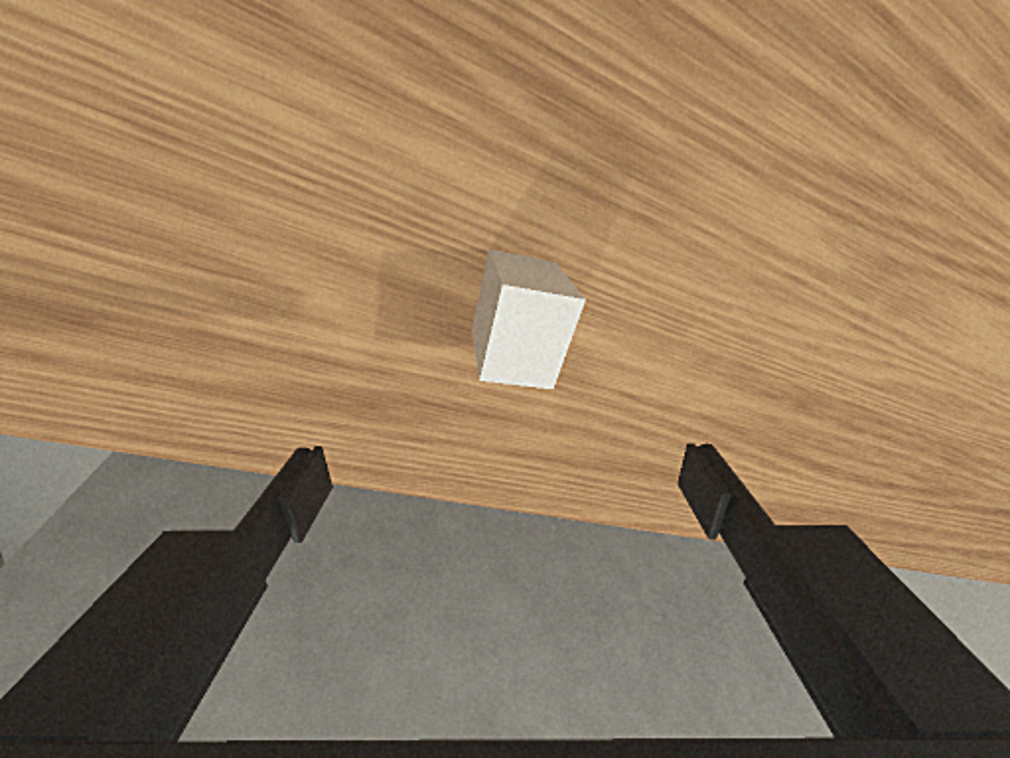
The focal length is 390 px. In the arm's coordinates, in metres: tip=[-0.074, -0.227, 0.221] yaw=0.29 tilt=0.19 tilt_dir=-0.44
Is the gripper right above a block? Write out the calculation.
Block: at (523, 320)
Going straight down, the gripper lands at: (471, 294)
Offset right in the image: about 0.019 m
Offset up in the image: about 0.008 m (measured in the arm's xy plane; from this camera angle, the point appears below the landing spot)
Image right, in the arm's axes = (cos(yaw), sin(yaw)) = (cos(0.29), sin(0.29)) = (0.958, 0.286)
Image up, in the arm's axes = (-sin(yaw), cos(yaw)) = (-0.286, 0.958)
Move = offset right * image right + offset up * image up = 0.019 * (0.958, 0.286) + 0.008 * (-0.286, 0.958) = (0.016, 0.013) m
Target = tip + move = (-0.074, -0.227) + (0.016, 0.013) = (-0.058, -0.214) m
Length of the move = sqrt(0.016^2 + 0.013^2) = 0.021 m
Lined up (within 0.02 m)? 0.021 >= 0.02, so no
